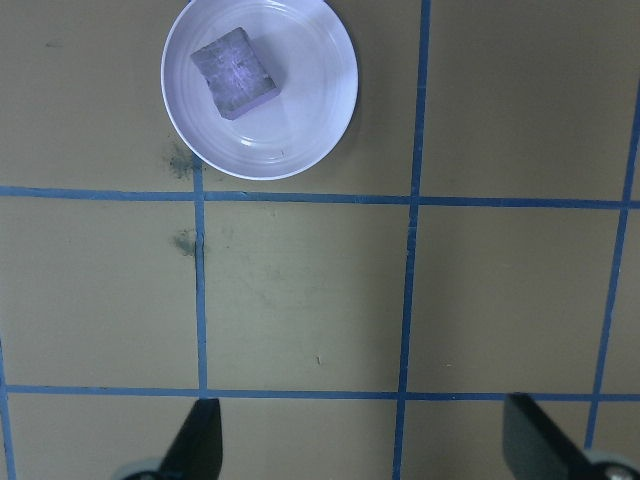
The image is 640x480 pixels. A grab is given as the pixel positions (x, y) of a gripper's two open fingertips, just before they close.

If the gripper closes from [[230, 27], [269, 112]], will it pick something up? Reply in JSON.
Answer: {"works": true}

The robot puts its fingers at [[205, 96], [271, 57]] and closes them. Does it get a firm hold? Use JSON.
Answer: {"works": true}

